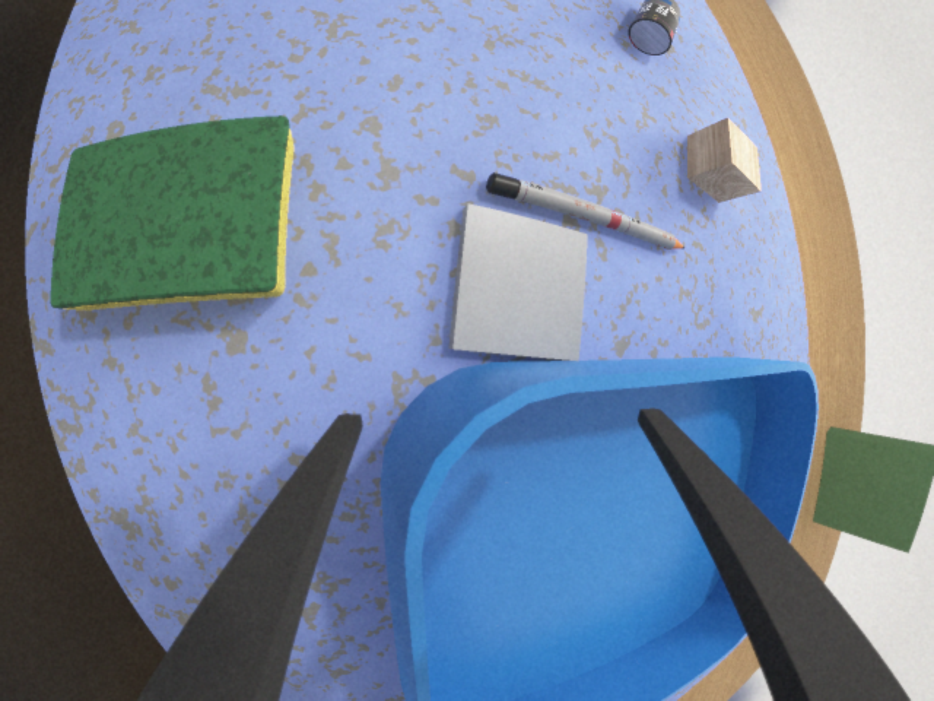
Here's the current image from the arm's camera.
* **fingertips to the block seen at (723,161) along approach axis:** 11.9 centimetres.
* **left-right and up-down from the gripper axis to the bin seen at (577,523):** Right: 4.9 centimetres; down: 9.7 centimetres.
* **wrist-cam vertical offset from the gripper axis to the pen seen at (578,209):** Up: 5.9 centimetres.
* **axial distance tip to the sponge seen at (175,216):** 1.5 centimetres.
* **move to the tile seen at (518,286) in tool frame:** Right: 1.1 centimetres; up: 2.5 centimetres; forward: 6.6 centimetres.
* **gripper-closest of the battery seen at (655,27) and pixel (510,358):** Pixel (510,358).
